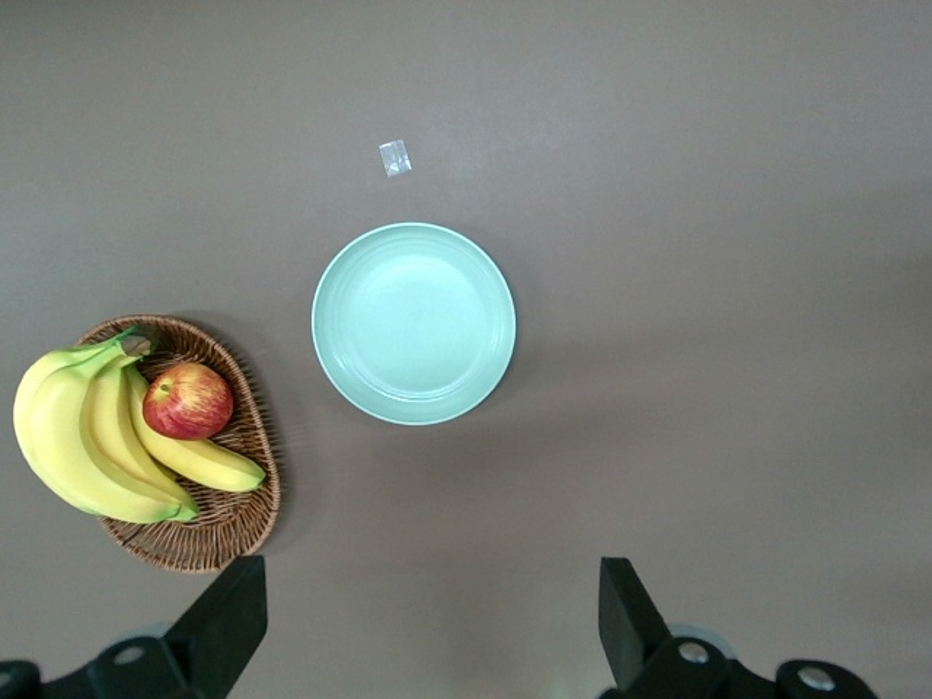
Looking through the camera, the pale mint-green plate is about 564mm away.
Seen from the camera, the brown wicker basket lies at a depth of 613mm.
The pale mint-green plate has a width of 198mm.
